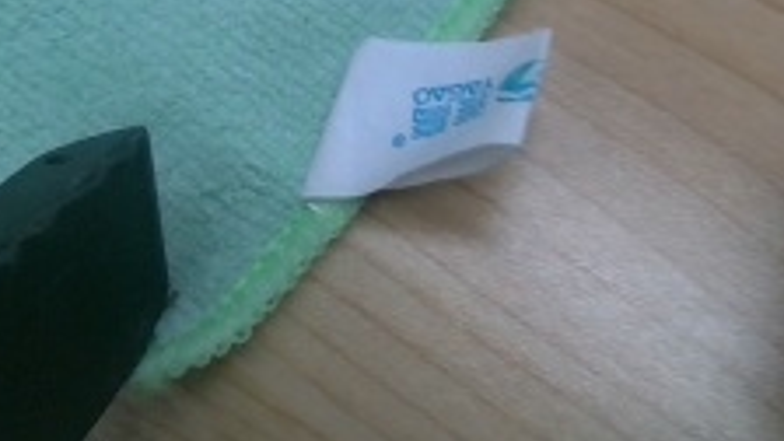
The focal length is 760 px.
**Question:** Set the gripper width for the small white tag: how wide is it? Measure in m.
**Answer:** around 0.03 metres

**Question:** depth from camera for the small white tag
Measure in m.
**Answer:** around 0.10 metres

